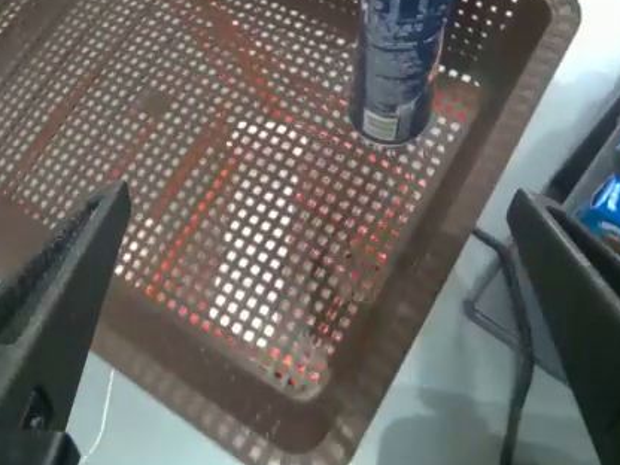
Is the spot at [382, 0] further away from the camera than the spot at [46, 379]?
Yes.
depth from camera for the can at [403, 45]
25.1 centimeters.
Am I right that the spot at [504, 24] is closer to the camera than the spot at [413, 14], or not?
No.
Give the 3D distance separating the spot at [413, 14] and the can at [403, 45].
2.2 centimeters.
